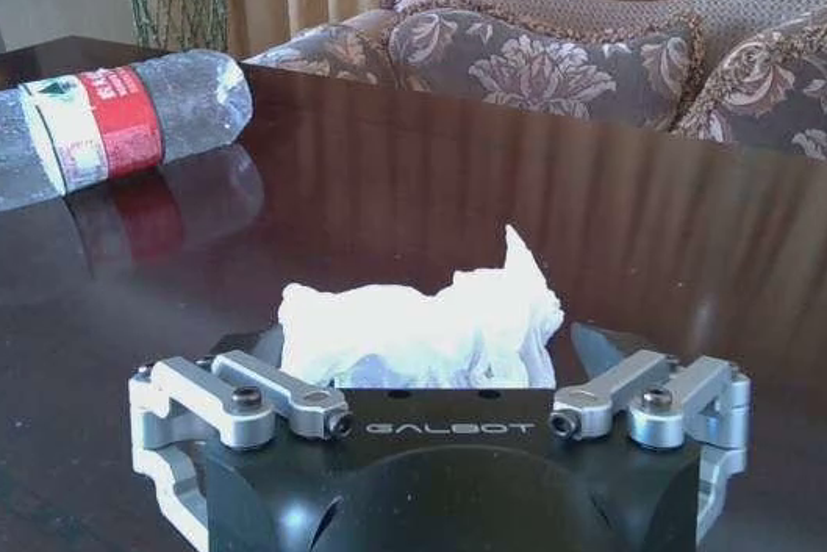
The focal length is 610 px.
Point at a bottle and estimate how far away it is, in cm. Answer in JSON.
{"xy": [25, 144], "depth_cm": 31.2}
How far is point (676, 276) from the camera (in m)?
0.269
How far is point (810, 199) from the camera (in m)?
0.329
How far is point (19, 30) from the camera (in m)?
2.330
